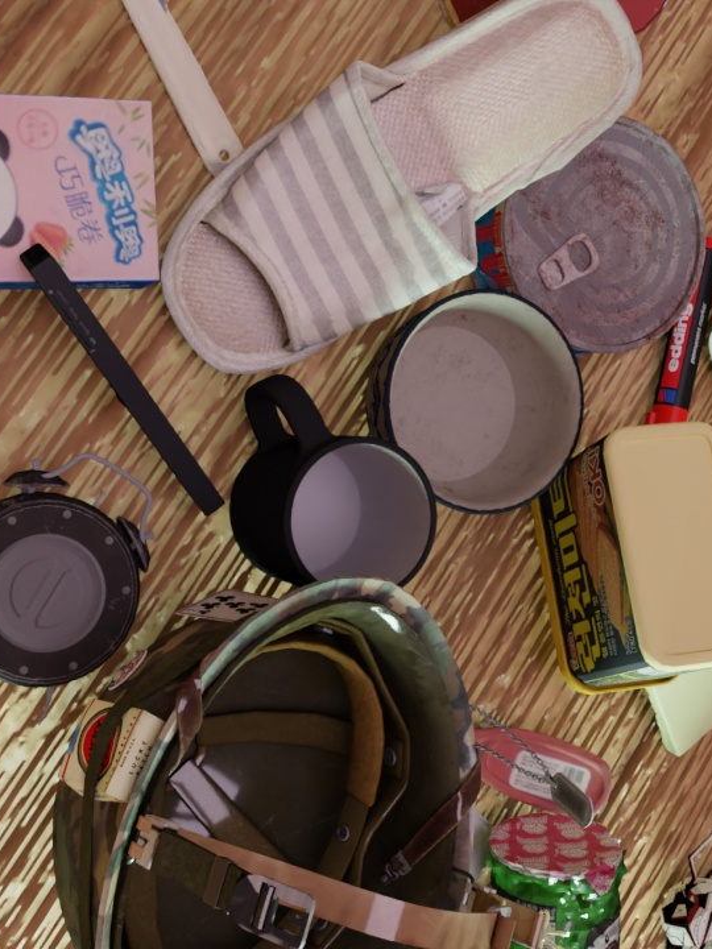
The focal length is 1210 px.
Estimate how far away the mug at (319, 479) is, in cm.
60.0
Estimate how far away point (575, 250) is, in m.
0.655
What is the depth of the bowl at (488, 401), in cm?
64.4
